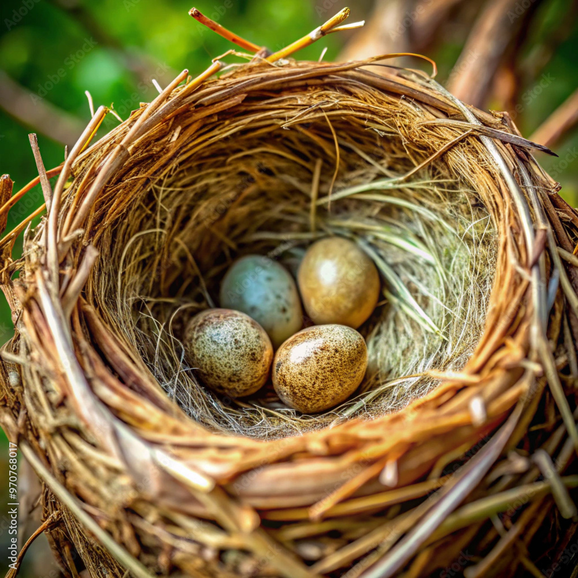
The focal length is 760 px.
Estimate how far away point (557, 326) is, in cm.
14.4
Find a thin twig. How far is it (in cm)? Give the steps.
Position in the image: (223, 31)
Opposite edges: (188, 11), (258, 51)
Apparent span = √((258 − 188)² + (51 − 11)²) = 81 px
Real span ≈ 1.8 cm
Depth = focal length × real span ÷ apparent span = 760 × 1.8 ÷ 81 = 16.9 cm
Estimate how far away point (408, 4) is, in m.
0.23
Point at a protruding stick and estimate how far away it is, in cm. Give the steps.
Position in the image: (311, 36)
Opposite edges: (269, 61), (349, 13)
Apparent span = √((349 − 269)² + (61 − 13)²) = 93 px
Real span ≈ 2.0 cm
Depth = focal length × real span ÷ apparent span = 760 × 2.0 ÷ 93 = 16.3 cm
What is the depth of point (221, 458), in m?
0.13
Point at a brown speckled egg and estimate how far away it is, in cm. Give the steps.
Position in the image: (319, 367)
Opposite edges: (277, 394), (363, 338)
Apparent span = √((363 − 277)² + (394 − 338)²) = 103 px
Real span ≈ 2.3 cm
Depth = focal length × real span ÷ apparent span = 760 × 2.3 ÷ 103 = 17.0 cm
